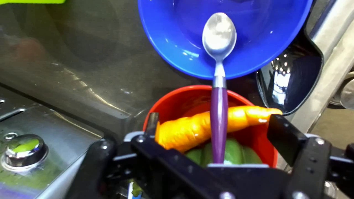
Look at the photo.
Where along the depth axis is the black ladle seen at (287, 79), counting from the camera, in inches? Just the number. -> 7.0
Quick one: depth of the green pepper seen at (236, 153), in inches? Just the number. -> 7.5
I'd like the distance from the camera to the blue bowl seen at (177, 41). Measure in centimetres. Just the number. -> 21.2
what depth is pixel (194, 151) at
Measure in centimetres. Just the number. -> 19.6
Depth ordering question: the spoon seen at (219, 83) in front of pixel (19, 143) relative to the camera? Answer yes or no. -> Yes.
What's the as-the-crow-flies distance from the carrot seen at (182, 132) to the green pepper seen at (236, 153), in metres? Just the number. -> 0.054
